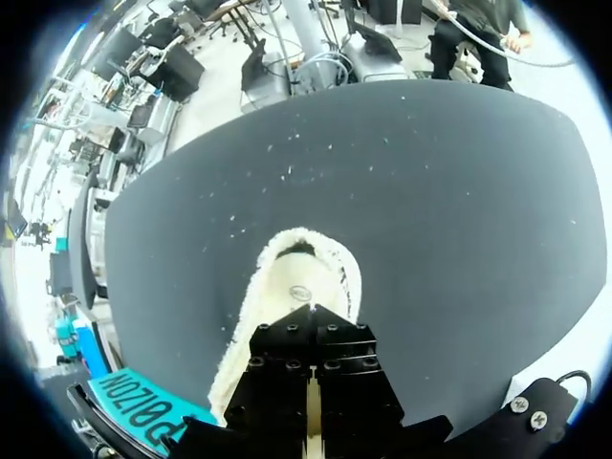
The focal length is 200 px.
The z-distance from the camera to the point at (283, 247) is 128 mm.
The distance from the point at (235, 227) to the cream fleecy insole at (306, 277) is 112 mm.
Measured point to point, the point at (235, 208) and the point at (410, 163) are 177 mm apart.
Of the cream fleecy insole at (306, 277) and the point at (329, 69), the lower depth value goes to the cream fleecy insole at (306, 277).
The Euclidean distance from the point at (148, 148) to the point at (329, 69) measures 1731 mm.
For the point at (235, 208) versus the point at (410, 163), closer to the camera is the point at (410, 163).
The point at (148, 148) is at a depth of 1310 mm.
